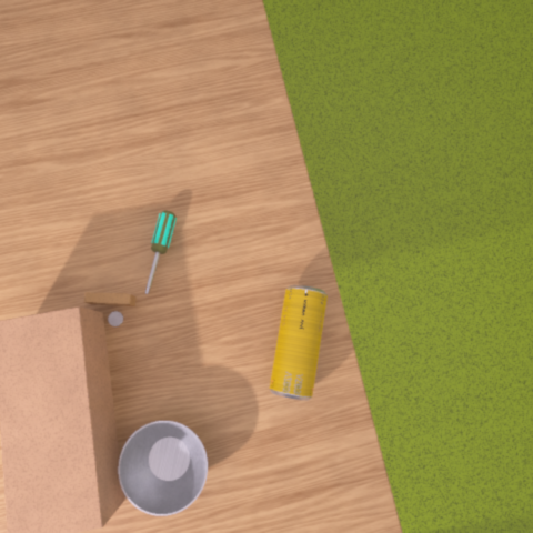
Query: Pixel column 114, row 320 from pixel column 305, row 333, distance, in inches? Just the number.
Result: 9.8
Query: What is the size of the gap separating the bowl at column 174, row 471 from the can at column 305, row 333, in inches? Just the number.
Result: 3.9
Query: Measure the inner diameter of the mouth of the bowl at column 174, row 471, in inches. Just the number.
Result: 3.9
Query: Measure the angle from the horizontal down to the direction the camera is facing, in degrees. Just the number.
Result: 79
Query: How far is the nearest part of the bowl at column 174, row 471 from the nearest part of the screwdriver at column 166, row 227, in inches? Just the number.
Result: 6.2
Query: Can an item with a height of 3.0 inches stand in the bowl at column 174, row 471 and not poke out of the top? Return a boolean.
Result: false
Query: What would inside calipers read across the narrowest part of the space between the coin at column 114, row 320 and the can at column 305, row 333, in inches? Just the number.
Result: 8.0
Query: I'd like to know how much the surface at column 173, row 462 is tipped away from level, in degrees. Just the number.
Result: 0
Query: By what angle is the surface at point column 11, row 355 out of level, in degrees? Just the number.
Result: 0
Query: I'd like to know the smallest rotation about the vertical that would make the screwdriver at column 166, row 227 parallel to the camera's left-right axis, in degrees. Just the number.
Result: 78
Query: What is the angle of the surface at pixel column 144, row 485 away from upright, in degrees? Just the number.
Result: 36
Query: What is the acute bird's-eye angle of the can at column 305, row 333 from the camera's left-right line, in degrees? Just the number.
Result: 80
